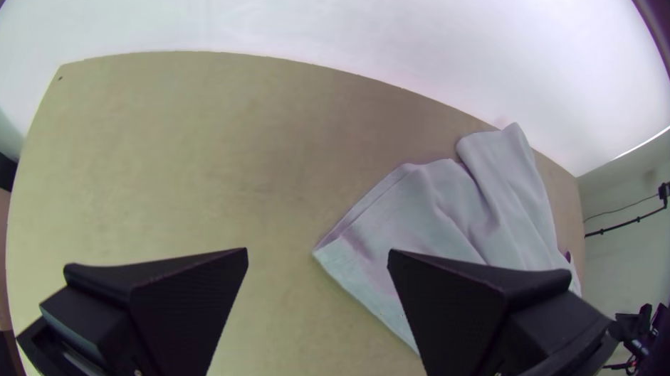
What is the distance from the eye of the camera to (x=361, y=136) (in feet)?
0.756

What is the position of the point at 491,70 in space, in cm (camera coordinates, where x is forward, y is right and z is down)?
(25.1, 21.1, -15.7)

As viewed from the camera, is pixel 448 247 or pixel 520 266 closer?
pixel 448 247

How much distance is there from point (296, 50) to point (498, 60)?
0.254m

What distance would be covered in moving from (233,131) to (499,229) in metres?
0.311

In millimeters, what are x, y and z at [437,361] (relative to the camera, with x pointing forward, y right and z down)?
(62, 36, 58)

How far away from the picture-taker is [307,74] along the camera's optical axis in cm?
23.1

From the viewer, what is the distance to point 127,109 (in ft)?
0.527

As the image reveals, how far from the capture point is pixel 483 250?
229 mm

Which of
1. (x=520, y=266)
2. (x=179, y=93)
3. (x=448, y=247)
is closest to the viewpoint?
(x=179, y=93)

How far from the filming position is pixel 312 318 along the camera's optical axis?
0.565ft

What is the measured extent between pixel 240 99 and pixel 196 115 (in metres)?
0.043

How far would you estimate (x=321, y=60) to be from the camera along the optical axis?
9.74 inches

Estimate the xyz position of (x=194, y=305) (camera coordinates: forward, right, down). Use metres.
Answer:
(0.058, -0.041, 0.035)

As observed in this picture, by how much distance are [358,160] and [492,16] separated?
0.225 m

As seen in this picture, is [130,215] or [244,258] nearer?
[244,258]

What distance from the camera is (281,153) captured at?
200 mm

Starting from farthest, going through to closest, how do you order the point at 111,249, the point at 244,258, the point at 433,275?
the point at 111,249
the point at 244,258
the point at 433,275

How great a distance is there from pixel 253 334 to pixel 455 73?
360 millimetres

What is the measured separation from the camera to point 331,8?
193mm

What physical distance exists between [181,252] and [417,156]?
9.30 inches

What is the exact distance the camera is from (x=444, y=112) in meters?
0.287

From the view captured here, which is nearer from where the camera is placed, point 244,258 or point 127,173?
point 244,258
